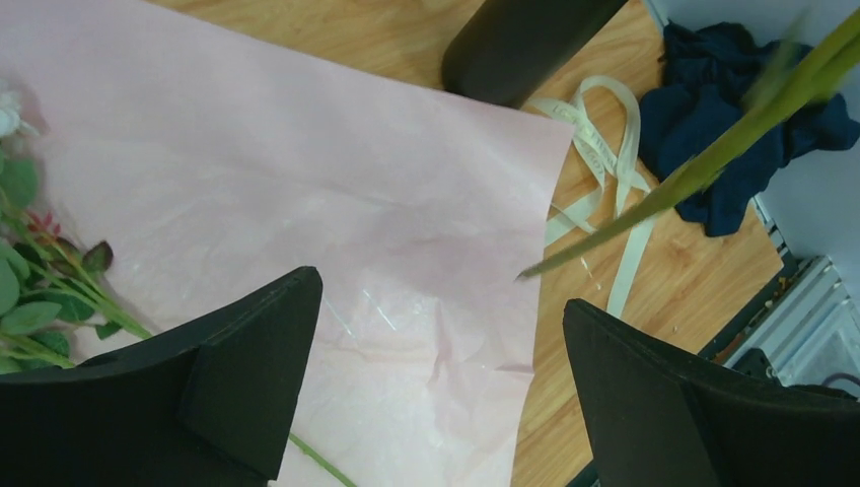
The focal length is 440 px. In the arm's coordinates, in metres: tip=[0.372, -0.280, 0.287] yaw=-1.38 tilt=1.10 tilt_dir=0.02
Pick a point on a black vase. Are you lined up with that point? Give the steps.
Black vase: at (520, 38)
Going straight down, the gripper lands at: (344, 322)
Error right in the image ≈ 0.110 m
Error up in the image ≈ 0.224 m
Image right, in the arm's axes = (cos(yaw), sin(yaw)) = (cos(-1.38), sin(-1.38)) = (0.190, -0.982)
Image up, in the arm's axes = (-sin(yaw), cos(yaw)) = (0.982, 0.190)
Move = error right × image right + error up × image up = 0.110 × (0.190, -0.982) + 0.224 × (0.982, 0.190) = (0.241, -0.065) m
Target = tip + move = (0.372, -0.280) + (0.241, -0.065) = (0.613, -0.345) m
Distance to move = √(0.241² + (-0.065)²) = 0.250 m
Lined up (within 0.02 m)? 0.250 ≥ 0.02, so no
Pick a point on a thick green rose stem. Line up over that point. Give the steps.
Thick green rose stem: at (302, 445)
Going straight down, the gripper lands at: (344, 322)
Error right in the image ≈ -0.028 m
Error up in the image ≈ -0.105 m
Image right, in the arm's axes = (cos(yaw), sin(yaw)) = (cos(-1.38), sin(-1.38)) = (0.190, -0.982)
Image up, in the arm's axes = (-sin(yaw), cos(yaw)) = (0.982, 0.190)
Move = error right × image right + error up × image up = -0.028 × (0.190, -0.982) + (-0.105) × (0.982, 0.190) = (-0.108, 0.008) m
Target = tip + move = (0.372, -0.280) + (-0.108, 0.008) = (0.264, -0.272) m
Distance to move = √((-0.108)² + 0.008²) = 0.108 m
Lined up already (within 0.02 m)? 0.108 ≥ 0.02, so no
